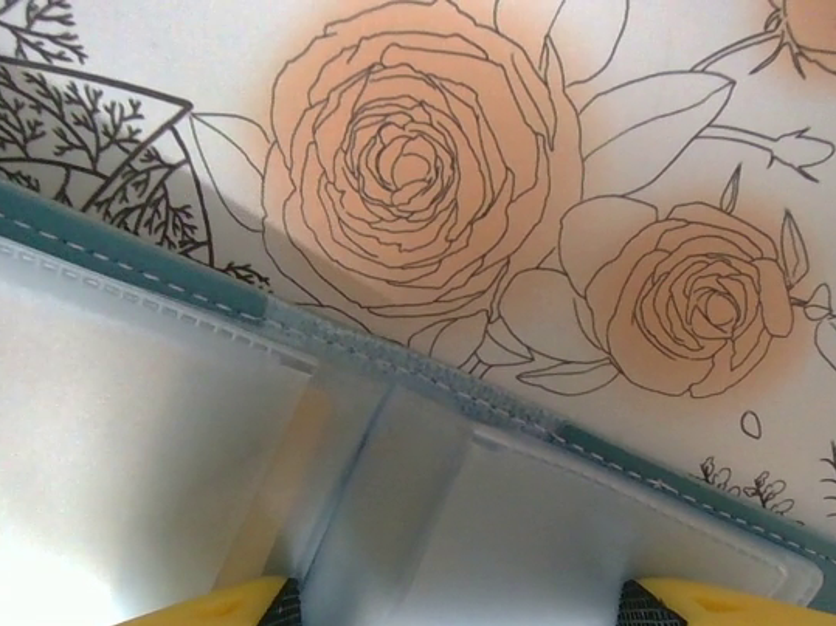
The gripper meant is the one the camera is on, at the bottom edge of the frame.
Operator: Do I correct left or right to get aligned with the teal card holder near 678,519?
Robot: right
